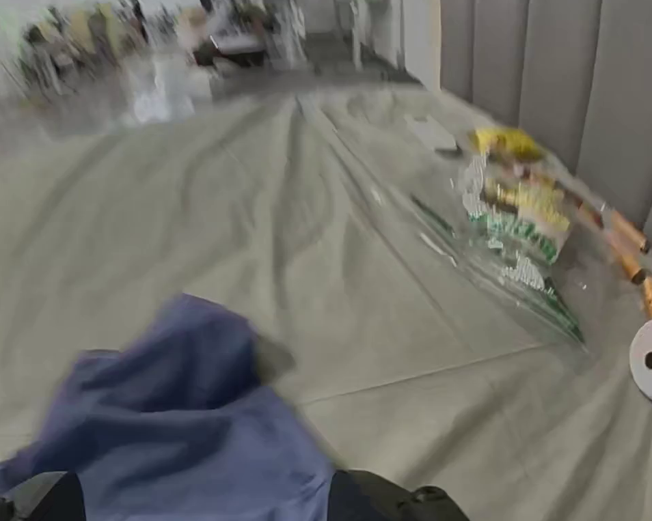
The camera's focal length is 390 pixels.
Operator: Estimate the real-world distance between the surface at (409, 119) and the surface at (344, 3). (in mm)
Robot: Around 5035 millimeters, point to point.
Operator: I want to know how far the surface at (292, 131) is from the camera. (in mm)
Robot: It's roughly 627 millimeters from the lens.
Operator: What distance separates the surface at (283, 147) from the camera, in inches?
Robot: Its depth is about 22.6 inches.
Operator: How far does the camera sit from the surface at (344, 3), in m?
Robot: Roughly 4.565 meters.
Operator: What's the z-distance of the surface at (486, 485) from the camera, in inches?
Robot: The depth is 8.1 inches.
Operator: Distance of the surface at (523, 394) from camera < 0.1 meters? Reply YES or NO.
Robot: NO.
